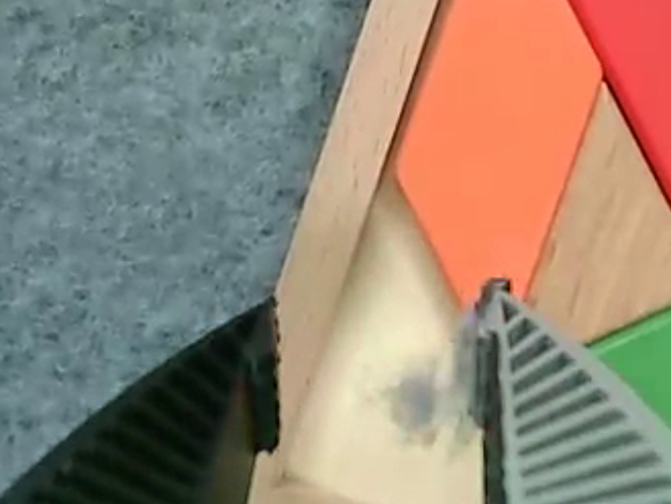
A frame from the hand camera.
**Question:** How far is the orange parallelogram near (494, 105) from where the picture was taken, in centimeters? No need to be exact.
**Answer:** 14

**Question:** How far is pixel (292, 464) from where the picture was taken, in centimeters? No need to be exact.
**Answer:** 15

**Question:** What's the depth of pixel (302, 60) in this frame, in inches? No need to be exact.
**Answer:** 6

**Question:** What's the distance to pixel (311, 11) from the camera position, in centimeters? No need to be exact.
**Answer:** 15

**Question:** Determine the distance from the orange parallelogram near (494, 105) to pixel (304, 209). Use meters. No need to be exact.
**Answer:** 0.03

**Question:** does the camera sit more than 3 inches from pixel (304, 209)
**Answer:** Yes.

